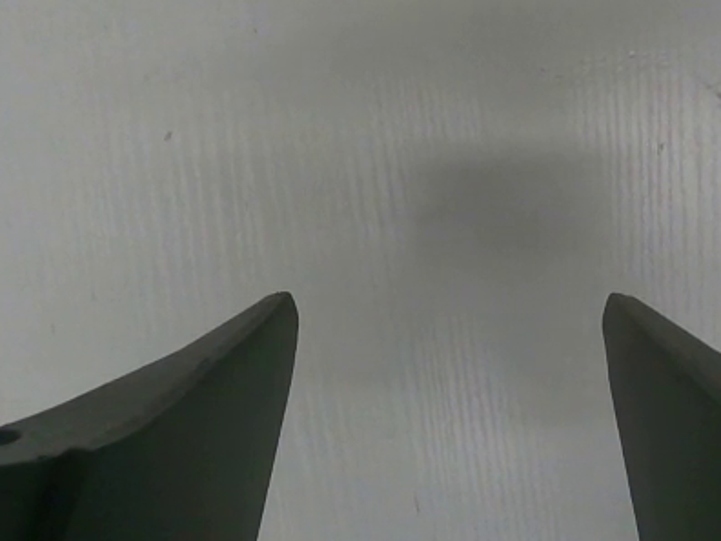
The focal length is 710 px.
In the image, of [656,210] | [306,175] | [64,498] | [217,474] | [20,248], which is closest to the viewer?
[64,498]

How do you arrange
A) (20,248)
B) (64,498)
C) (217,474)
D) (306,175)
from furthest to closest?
(20,248)
(306,175)
(217,474)
(64,498)

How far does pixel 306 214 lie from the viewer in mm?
244

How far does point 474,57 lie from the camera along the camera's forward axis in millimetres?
222

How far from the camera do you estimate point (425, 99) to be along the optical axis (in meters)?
0.23

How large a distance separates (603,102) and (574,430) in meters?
0.11

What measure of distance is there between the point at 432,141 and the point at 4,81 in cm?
15.3

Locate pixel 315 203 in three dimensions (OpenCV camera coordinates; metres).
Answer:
(-0.014, -0.023, 0.243)

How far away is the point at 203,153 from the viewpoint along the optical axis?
24.9 cm

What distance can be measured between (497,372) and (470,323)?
0.02m

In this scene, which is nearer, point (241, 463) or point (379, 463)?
point (241, 463)

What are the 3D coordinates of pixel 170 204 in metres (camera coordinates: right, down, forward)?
(-0.065, -0.023, 0.255)

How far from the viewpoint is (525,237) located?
0.23 metres

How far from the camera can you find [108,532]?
76mm

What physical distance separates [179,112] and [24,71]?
0.06 meters

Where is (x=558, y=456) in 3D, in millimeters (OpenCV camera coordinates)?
(68, 63, 239)

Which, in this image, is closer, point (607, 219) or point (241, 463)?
point (241, 463)

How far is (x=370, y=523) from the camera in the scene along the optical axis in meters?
0.26

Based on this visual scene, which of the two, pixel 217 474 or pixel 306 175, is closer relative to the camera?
pixel 217 474

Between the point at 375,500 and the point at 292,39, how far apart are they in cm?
16.2

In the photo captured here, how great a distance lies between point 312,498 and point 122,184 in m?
0.13

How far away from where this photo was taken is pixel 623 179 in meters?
0.22

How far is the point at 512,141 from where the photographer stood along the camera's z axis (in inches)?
8.83
